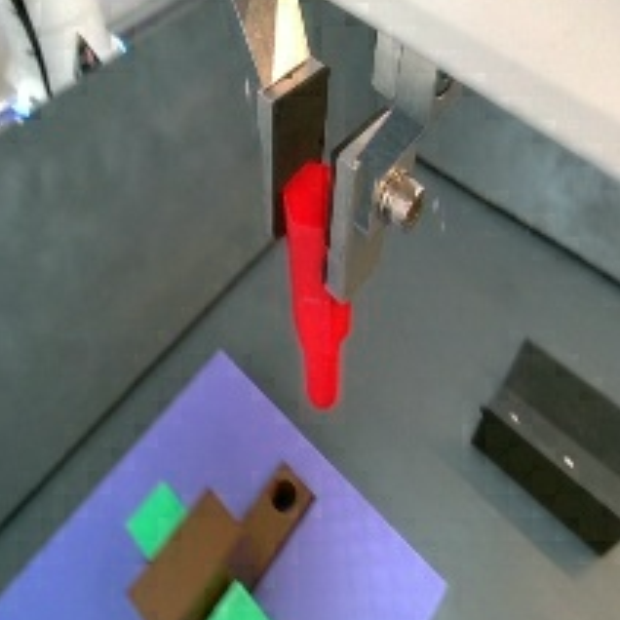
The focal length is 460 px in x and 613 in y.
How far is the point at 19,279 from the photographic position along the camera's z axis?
390 mm

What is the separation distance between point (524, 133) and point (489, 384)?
24.8cm

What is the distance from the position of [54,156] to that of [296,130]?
0.368 metres

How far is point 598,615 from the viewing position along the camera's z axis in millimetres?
350

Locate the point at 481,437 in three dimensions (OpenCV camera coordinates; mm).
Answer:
(151, 85, 408)

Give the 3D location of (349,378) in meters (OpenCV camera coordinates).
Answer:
(0.039, 0.051, 0.455)

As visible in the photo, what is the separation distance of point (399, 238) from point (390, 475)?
229 mm

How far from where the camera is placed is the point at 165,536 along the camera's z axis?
0.271 m

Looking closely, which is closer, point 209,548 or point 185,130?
point 209,548

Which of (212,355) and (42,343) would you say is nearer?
(42,343)

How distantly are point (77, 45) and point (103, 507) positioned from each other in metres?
0.409

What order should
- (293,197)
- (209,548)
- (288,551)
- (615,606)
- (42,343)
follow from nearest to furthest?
(293,197) → (209,548) → (288,551) → (615,606) → (42,343)

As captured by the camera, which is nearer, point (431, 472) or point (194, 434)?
point (194, 434)

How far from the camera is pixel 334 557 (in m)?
0.319

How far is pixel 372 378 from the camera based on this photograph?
0.455 metres

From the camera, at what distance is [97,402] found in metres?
0.423

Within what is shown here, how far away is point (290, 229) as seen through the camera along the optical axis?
0.438 ft

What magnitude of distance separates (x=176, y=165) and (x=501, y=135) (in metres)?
0.383

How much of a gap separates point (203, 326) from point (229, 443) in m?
0.152

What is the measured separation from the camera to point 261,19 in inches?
4.48

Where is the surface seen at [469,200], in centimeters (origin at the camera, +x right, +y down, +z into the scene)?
(19.9, -10.2, 58.4)

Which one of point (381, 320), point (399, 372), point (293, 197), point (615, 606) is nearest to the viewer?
point (293, 197)

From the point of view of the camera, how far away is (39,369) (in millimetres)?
396
